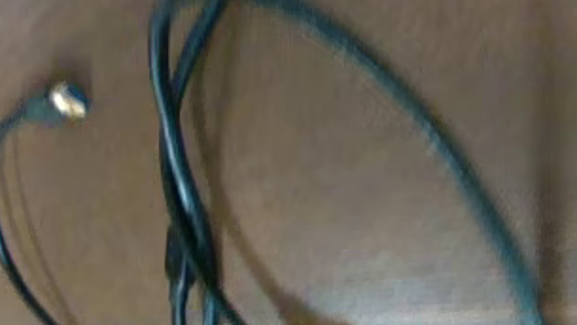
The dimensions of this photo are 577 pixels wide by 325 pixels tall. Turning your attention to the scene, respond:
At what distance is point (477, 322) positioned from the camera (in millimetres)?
160

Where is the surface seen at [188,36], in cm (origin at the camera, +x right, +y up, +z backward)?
(-3.2, 4.1, -21.1)

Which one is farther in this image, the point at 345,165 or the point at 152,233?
the point at 152,233

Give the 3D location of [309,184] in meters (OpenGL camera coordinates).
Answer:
(0.007, -0.007, -0.193)

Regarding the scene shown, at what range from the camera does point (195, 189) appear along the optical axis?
0.226 metres

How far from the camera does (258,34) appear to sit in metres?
0.195

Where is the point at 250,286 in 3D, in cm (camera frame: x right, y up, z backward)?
(-1.3, -4.5, -22.3)

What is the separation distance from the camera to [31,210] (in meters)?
0.330

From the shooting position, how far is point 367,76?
17.0 cm

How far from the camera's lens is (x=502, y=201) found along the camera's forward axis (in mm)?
149

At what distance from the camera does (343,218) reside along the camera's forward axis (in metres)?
0.186

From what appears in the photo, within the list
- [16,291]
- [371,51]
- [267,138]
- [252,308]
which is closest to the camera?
[371,51]

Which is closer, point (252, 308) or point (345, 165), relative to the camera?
point (345, 165)

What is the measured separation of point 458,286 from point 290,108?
0.074 meters

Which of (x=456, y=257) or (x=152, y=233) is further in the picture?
(x=152, y=233)

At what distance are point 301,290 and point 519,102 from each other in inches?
3.89

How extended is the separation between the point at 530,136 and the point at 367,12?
55 millimetres

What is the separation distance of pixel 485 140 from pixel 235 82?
0.292 ft

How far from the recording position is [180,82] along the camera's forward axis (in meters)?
0.217

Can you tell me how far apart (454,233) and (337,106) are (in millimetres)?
50

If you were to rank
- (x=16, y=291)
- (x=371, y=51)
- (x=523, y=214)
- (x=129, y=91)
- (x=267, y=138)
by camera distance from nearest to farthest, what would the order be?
1. (x=523, y=214)
2. (x=371, y=51)
3. (x=267, y=138)
4. (x=129, y=91)
5. (x=16, y=291)

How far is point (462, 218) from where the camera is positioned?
0.158m

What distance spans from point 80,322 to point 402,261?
210mm
